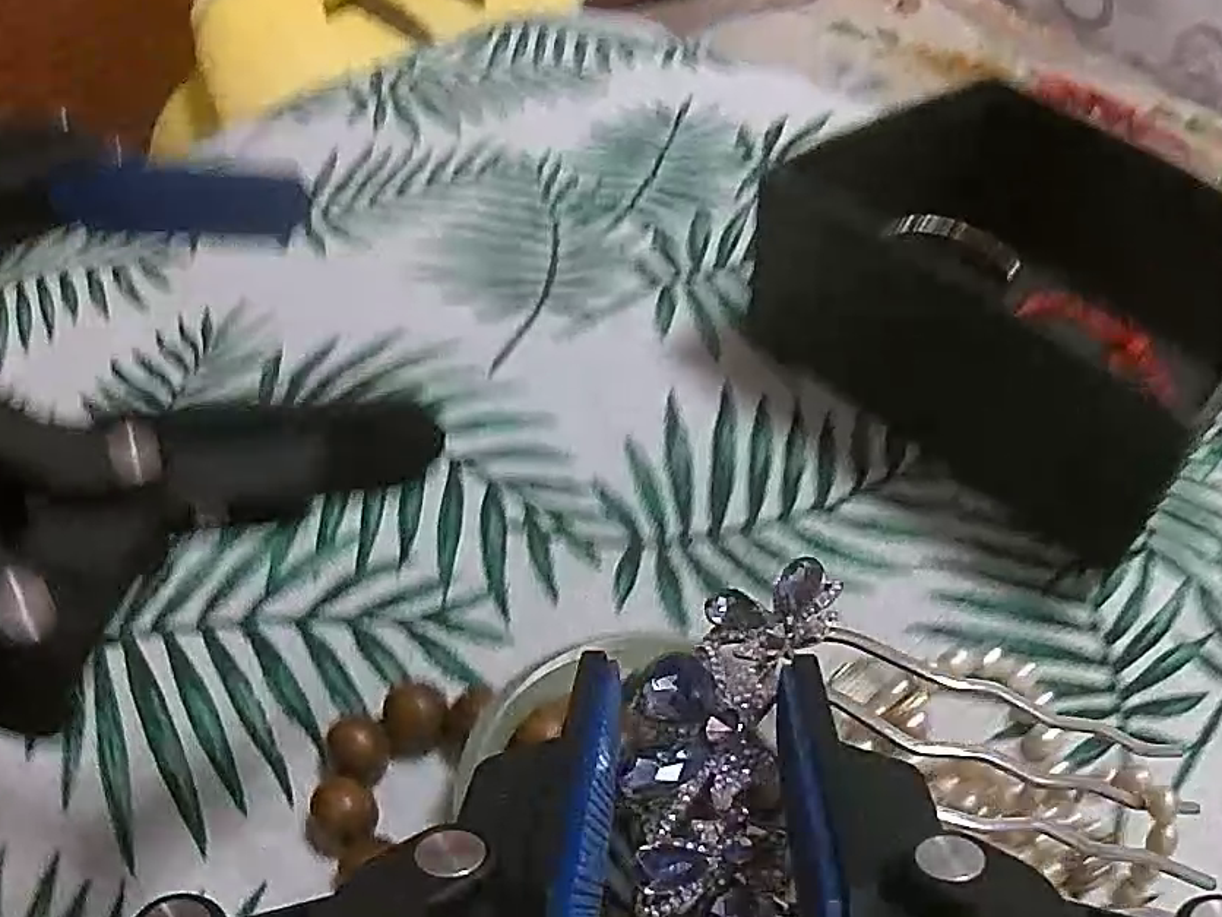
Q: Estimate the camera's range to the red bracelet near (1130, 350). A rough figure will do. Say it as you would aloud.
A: twenty-six centimetres
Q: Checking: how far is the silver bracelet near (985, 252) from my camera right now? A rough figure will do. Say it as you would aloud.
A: twenty-nine centimetres
